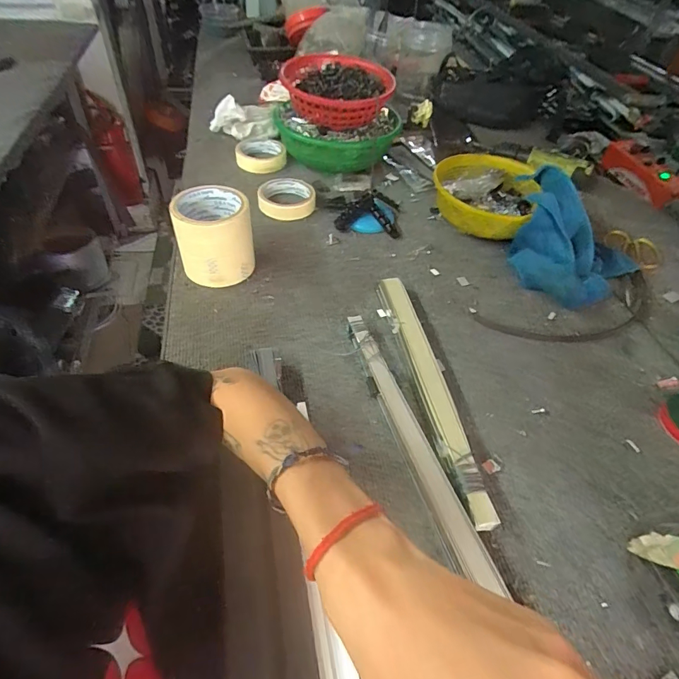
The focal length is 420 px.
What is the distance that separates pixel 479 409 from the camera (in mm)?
455

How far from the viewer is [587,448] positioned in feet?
1.42

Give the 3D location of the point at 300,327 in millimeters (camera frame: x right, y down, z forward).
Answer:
(-48, -15, 514)

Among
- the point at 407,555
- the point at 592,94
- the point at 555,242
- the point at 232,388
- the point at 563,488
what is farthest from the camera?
the point at 592,94

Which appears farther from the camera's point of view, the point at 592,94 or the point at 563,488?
the point at 592,94

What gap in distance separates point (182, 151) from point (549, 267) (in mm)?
2086

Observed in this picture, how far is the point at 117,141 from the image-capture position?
5.088 feet

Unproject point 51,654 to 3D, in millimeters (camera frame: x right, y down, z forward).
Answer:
(-132, 144, 191)

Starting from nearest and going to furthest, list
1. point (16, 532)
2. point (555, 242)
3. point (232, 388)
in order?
point (16, 532) → point (232, 388) → point (555, 242)

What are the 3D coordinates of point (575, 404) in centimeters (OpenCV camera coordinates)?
(26.5, 7.3, 46.9)

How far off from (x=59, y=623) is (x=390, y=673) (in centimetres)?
16.2

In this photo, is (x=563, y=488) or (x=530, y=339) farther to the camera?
(x=530, y=339)

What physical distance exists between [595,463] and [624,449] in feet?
0.14

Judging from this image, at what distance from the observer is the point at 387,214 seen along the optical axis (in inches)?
26.45

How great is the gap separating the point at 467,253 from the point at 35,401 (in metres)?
0.58

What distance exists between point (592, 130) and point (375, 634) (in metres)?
2.92

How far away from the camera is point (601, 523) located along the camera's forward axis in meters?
0.38

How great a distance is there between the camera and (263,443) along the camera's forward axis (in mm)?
258

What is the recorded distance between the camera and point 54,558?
214 millimetres

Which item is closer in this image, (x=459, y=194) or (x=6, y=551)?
(x=6, y=551)

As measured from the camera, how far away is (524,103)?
3.352ft

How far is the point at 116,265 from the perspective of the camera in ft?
6.20

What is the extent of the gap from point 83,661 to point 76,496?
0.08 metres
